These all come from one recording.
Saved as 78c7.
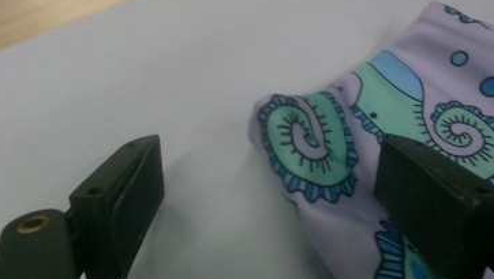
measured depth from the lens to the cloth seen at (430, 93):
0.12 metres.
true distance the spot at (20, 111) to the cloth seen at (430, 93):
0.17 metres.
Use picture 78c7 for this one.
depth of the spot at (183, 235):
0.10 metres.
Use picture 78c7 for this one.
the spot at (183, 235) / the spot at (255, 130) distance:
0.04 metres.
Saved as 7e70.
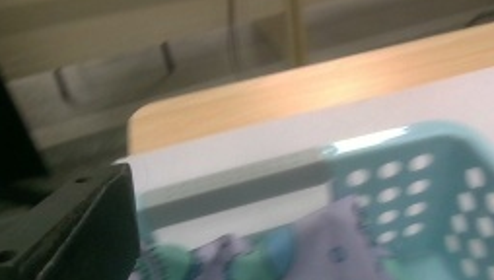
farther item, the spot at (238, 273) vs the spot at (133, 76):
The spot at (133, 76).
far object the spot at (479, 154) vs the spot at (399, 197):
The spot at (399, 197).
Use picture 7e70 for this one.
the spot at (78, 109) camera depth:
1.63 metres.
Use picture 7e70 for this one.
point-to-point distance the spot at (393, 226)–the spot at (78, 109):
1.59 metres.
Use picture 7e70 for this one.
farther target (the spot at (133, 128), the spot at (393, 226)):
The spot at (133, 128).
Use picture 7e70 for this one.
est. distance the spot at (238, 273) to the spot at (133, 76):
1.66 metres.
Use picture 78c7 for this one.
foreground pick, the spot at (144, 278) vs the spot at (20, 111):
The spot at (144, 278).
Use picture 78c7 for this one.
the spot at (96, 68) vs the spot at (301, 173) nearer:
The spot at (301, 173).
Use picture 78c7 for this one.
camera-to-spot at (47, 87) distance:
0.12 metres.
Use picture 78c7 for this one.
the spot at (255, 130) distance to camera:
0.08 metres.
